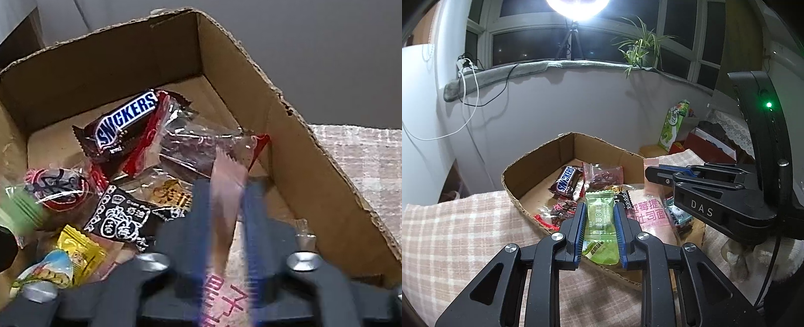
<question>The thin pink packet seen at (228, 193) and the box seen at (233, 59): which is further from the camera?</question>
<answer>box</answer>
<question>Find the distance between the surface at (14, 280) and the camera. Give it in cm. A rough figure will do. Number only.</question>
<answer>17</answer>
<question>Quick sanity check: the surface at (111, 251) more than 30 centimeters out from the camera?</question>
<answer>no</answer>
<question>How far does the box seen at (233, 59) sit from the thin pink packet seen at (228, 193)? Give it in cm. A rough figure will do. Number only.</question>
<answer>13</answer>
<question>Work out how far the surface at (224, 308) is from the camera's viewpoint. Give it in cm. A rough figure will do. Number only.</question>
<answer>14</answer>
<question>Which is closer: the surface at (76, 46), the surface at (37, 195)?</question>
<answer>surface at (37, 195)</answer>
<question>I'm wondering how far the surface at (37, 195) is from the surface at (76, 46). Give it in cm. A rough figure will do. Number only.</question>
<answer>12</answer>
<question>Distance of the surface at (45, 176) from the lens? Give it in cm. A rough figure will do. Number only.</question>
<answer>19</answer>
